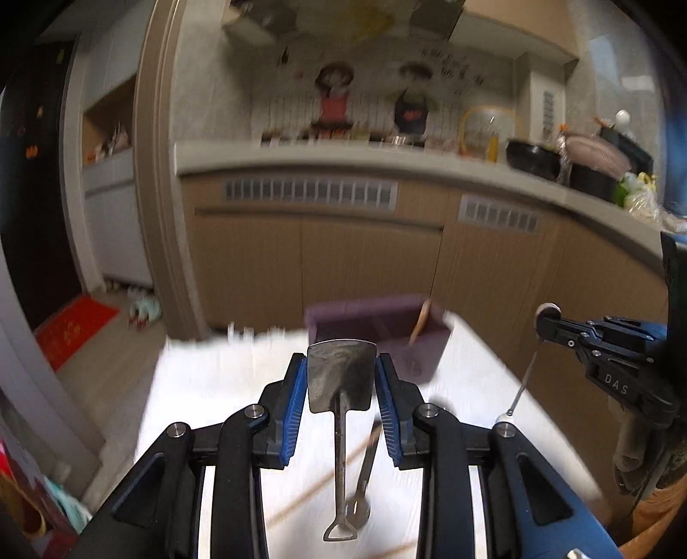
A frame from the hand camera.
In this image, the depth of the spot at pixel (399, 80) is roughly 957 millimeters.
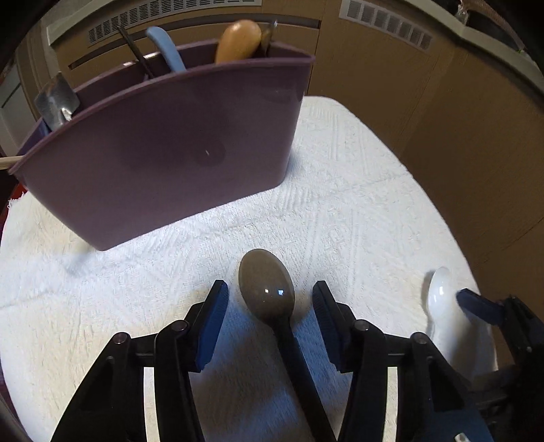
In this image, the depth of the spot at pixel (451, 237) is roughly 163 millimeters.
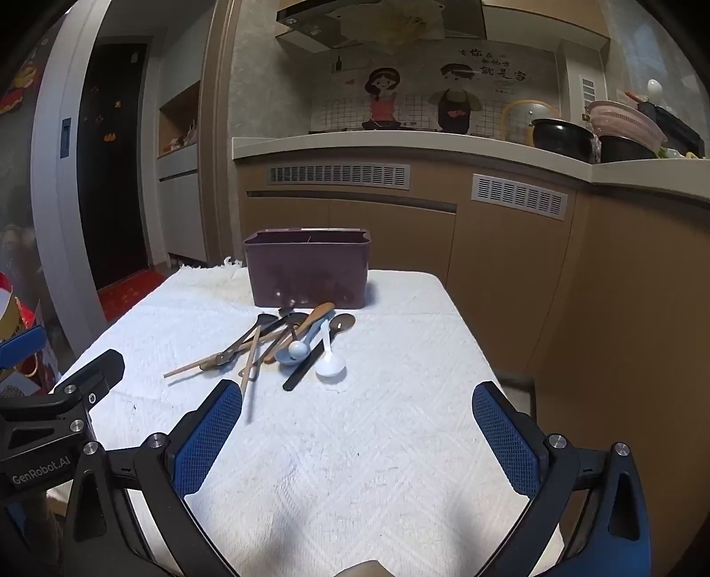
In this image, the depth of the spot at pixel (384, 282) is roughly 507 millimeters.
